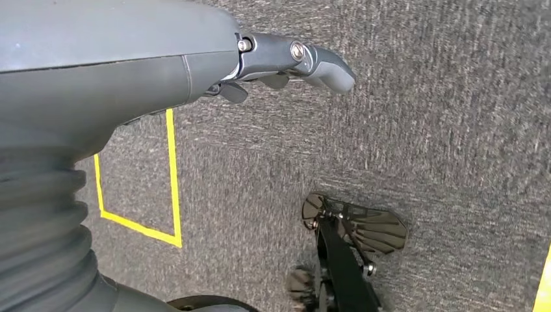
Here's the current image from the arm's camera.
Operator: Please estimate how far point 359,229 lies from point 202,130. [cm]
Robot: 33.6 centimeters
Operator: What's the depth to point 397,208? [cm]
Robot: 38.6 centimeters
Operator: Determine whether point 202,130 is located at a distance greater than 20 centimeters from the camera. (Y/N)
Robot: Y
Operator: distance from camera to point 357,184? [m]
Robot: 0.410 meters
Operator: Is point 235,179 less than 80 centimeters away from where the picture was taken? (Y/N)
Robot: Y
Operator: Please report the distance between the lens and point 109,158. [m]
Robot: 0.686 meters
